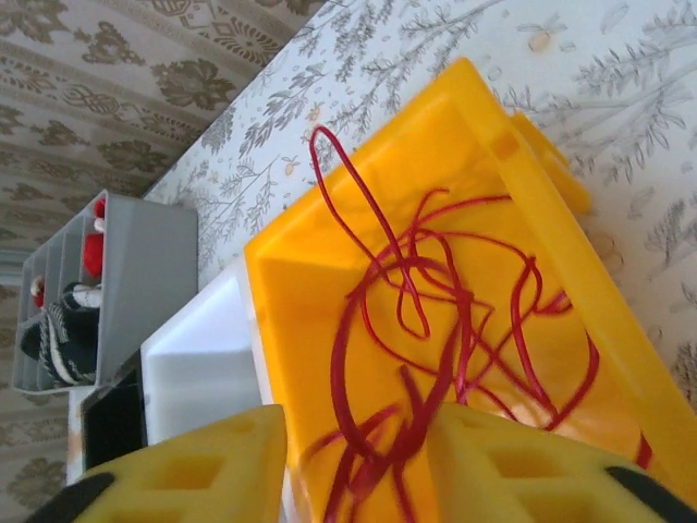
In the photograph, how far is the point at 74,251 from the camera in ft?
1.338

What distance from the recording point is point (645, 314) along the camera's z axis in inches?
6.00

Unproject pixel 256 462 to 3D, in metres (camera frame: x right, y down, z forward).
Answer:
(-0.016, 0.033, 0.070)

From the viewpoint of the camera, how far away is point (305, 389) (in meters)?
0.167

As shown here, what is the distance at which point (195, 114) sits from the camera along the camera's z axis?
42.4cm

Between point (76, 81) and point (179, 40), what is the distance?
0.103 metres

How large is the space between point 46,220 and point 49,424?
0.316 meters

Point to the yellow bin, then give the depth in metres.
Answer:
(309, 283), 0.198 metres

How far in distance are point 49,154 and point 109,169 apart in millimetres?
59

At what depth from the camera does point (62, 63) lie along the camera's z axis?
34.2 centimetres

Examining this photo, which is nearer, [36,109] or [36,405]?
[36,109]

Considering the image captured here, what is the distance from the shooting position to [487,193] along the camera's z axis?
18.2cm

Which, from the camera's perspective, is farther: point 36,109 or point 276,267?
point 36,109

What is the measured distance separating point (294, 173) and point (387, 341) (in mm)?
148

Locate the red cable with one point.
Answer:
(466,307)

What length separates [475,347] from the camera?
18.9 cm

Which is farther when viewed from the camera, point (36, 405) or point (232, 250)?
point (36, 405)

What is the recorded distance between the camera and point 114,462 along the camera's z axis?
0.068 meters

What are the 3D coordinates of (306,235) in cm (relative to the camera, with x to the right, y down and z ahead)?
(-1.9, -1.1, 18.3)
